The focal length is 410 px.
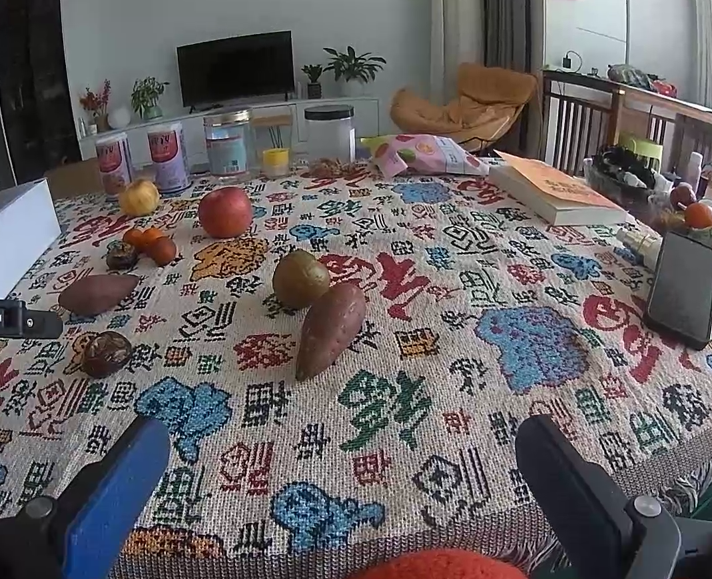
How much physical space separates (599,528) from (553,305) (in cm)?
30.6

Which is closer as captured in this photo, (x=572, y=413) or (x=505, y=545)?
(x=505, y=545)

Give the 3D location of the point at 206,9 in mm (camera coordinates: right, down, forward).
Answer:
(-1060, -2056, 2338)

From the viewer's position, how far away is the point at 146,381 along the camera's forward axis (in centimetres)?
27.0

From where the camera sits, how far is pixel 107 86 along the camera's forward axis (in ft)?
8.109

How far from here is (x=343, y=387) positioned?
0.876ft

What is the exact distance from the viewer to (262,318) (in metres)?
0.335

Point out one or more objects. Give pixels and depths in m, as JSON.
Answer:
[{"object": "phone", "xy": [682, 288], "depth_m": 0.315}, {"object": "book", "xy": [557, 191], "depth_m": 0.513}, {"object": "snack bag", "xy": [427, 155], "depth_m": 0.642}, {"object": "sweet potato", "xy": [332, 329], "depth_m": 0.278}]

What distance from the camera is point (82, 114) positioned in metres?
2.477

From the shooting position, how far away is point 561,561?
16.6cm

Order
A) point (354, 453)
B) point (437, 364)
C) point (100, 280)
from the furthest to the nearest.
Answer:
point (100, 280) → point (437, 364) → point (354, 453)

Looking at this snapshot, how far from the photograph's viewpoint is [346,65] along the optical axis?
8.662 ft

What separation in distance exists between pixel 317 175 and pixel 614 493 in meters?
0.664

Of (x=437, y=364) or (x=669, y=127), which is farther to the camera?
(x=669, y=127)

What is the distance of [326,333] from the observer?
27.6 cm

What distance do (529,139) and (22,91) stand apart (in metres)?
3.847

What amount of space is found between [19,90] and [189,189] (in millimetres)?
3232

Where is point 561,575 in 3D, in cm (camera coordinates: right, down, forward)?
(11.6, 15.6, 16.5)
